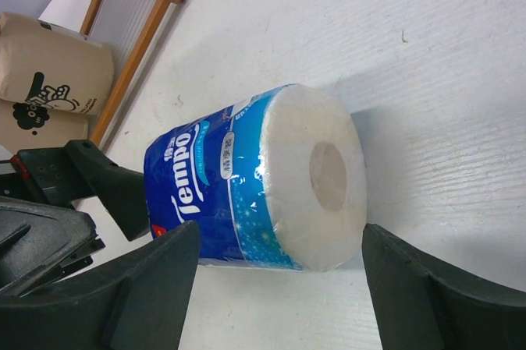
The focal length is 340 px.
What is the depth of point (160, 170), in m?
0.202
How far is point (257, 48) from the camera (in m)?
0.306
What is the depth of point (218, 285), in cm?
32.5
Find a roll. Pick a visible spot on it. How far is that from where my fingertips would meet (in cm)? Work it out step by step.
Where the fingertips would meet: pixel (280, 228), depth ≈ 14.9 cm
Roll: pixel (256, 171), depth ≈ 15.6 cm
Ahead = object depth - fingertip depth = 15.6 - 14.9 = 0.7 cm
Right of the fingertips ≈ -1.1 cm
Down from the fingertips ≈ -2.5 cm
Distance = √(ahead² + right² + down²) = √(0.7² + (-1.1)² + (-2.5)²) = 2.8 cm
